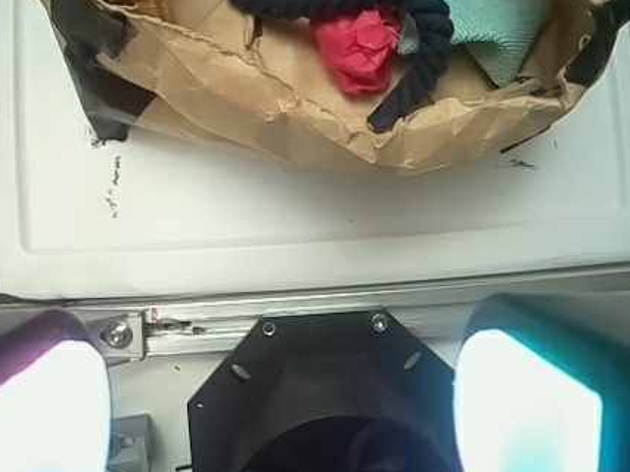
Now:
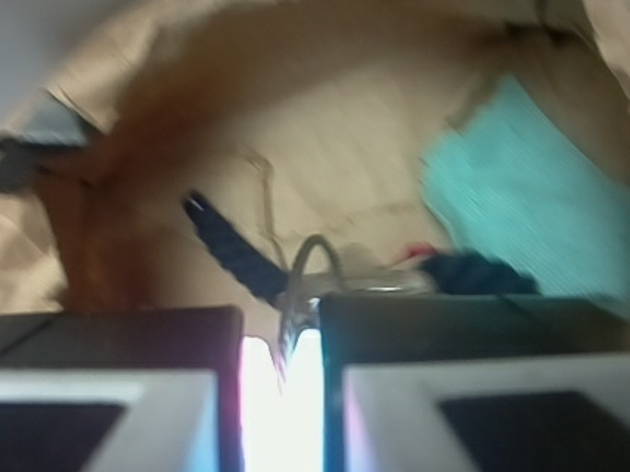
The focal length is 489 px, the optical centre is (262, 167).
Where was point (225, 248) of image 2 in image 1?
out of view
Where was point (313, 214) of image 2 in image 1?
out of view
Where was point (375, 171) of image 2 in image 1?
out of view
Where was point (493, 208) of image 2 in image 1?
out of view
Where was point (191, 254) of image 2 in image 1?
out of view
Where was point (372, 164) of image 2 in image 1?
out of view
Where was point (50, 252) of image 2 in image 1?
out of view
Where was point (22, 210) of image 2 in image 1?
out of view
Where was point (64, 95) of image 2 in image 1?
out of view
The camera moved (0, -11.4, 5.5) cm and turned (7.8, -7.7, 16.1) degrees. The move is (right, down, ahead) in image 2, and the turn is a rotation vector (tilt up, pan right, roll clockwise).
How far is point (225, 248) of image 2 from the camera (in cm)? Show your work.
In image 1: out of view, so can't triangulate
Depth by eye ~ 23.8 cm
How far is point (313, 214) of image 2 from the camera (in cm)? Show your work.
In image 1: out of view, so can't triangulate
Depth by eye ~ 24.0 cm
